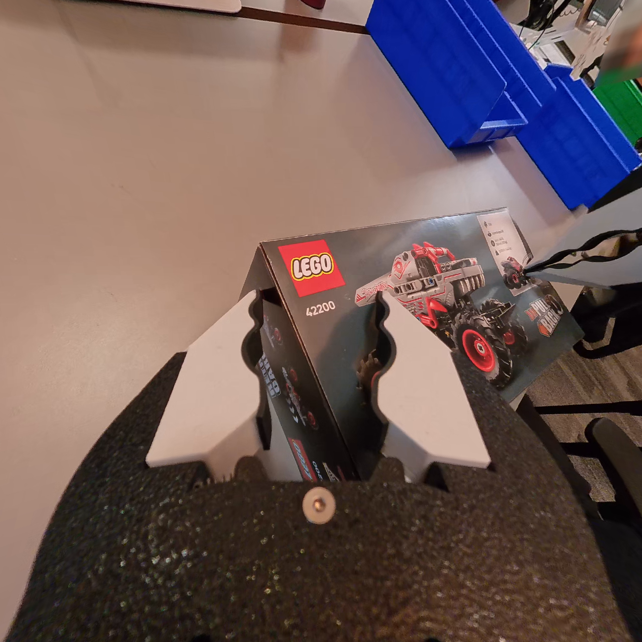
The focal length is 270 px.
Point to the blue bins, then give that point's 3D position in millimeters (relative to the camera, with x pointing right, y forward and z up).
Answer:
(486,80), at (226, 367, 329)

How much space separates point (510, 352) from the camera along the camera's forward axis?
193 mm

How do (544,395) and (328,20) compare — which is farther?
(544,395)

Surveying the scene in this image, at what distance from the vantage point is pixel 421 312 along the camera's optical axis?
169 mm

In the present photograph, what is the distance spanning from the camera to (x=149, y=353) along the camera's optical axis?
0.585 feet

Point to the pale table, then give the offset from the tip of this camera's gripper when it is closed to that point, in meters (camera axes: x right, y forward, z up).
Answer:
[139, 174], offset (-0.146, 0.063, 0.103)

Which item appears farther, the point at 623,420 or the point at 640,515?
the point at 623,420

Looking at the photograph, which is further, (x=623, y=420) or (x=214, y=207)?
(x=623, y=420)

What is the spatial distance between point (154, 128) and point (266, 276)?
21.0 centimetres

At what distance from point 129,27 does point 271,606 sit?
0.430m

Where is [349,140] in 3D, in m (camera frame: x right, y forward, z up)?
(0.037, 0.345, 0.232)

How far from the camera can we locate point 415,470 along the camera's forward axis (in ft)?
0.216

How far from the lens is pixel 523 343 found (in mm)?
204

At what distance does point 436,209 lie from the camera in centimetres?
37.5

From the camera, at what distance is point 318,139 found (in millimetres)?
320

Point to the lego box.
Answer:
(399, 299)

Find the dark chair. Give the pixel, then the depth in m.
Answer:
[611,451], 0.410 m

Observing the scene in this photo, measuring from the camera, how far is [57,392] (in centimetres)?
15.4

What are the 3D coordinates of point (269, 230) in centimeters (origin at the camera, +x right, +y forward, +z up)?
(-4.8, 25.0, 8.4)

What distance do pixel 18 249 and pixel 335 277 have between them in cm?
19.8

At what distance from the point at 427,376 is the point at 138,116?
1.014ft
